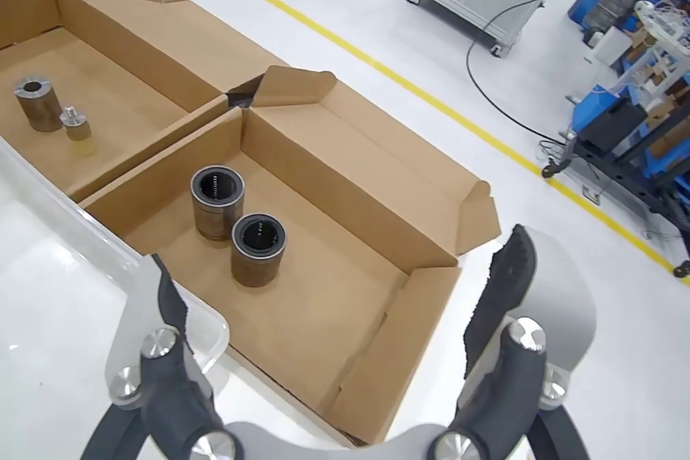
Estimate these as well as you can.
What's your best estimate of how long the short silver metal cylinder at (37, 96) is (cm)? ~6.2 cm.
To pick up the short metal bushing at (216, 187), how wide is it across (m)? ~0.047 m.
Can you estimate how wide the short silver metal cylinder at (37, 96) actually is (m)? ~0.038 m.
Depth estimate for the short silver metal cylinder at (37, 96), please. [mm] ~337 mm.
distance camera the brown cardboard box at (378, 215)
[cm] ~40.5 cm.
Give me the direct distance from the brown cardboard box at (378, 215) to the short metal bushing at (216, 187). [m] ~0.188 m.
